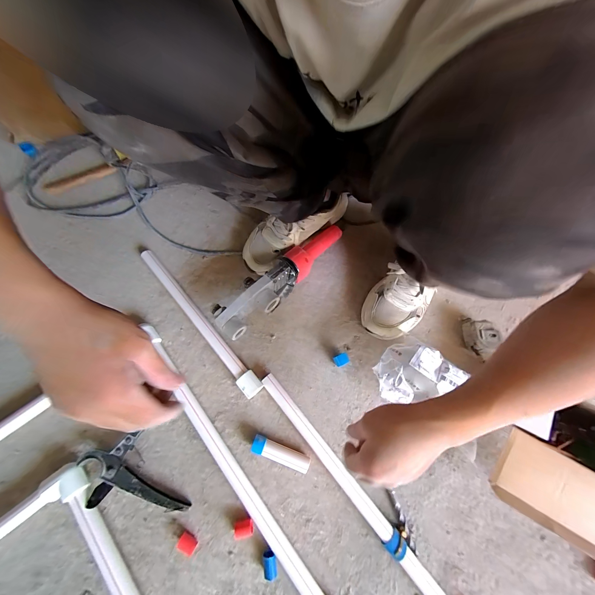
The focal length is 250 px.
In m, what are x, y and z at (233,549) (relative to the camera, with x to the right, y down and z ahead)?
(-0.101, 0.396, 0.393)

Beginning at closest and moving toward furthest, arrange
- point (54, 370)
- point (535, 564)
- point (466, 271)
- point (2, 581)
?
1. point (466, 271)
2. point (54, 370)
3. point (2, 581)
4. point (535, 564)

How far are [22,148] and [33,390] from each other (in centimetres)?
65.1

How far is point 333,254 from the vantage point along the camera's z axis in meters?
0.60

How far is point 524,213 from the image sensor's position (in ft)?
0.35

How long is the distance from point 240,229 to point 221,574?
0.64m

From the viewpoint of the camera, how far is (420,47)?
15.7 centimetres

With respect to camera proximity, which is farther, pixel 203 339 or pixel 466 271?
pixel 203 339

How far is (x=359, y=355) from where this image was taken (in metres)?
0.52

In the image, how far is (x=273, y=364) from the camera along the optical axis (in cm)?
49.8

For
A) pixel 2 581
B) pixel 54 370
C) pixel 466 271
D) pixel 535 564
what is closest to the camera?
pixel 466 271

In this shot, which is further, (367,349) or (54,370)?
(367,349)

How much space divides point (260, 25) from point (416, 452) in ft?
1.37

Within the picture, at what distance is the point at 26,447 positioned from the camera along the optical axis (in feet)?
1.40

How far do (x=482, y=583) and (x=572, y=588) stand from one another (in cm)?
15.0

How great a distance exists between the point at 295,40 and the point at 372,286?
0.46 m

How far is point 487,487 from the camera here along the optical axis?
440 mm

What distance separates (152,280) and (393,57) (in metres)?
0.55

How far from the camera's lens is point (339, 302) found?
0.56 m

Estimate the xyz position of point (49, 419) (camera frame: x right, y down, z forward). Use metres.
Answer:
(-0.433, 0.213, 0.438)

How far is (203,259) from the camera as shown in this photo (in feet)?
1.90

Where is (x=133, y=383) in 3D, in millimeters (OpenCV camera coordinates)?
(-141, 74, 215)

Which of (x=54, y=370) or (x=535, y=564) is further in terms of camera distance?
(x=535, y=564)
